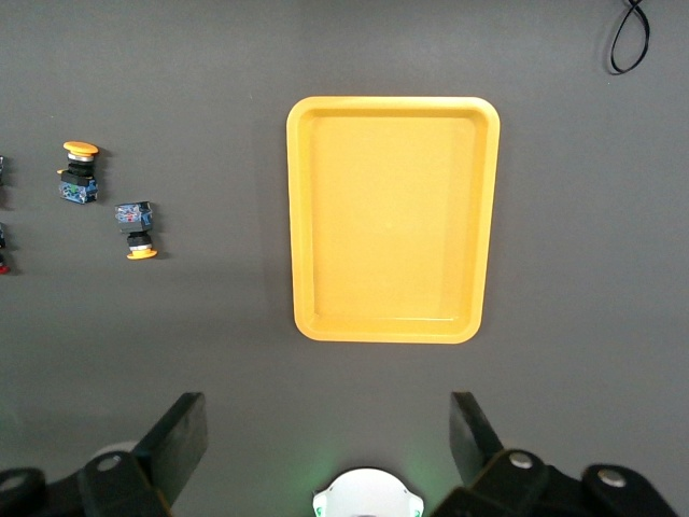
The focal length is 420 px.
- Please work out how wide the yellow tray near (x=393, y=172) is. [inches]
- Looks like 10 inches.
